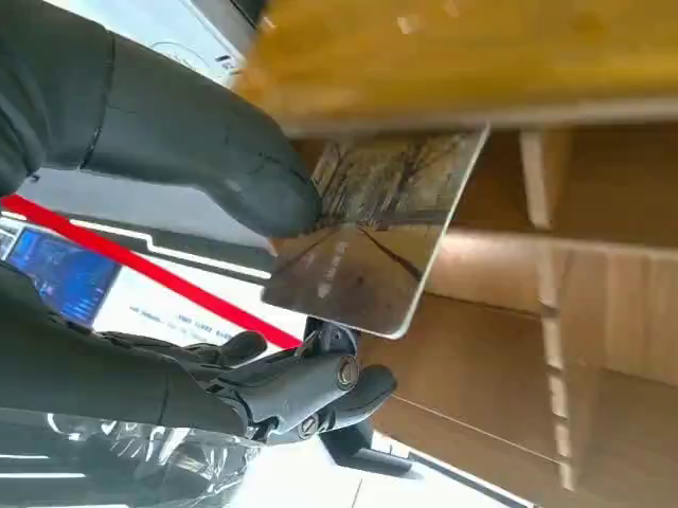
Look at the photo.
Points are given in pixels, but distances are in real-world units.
[request] The spot at (582, 394) from the spot at (430, 321), distance?
[reply] ~84 millimeters
[request] Say how much deeper the spot at (463, 336) sits than the spot at (481, 220).
[reply] ~90 millimeters
[request] Of the spot at (430, 321) and the spot at (202, 41), which has the smaller depth?
[reply] The spot at (202, 41)
[request] Where along the depth axis is the spot at (582, 394), counting from the camera?
[reply] ~178 millimeters
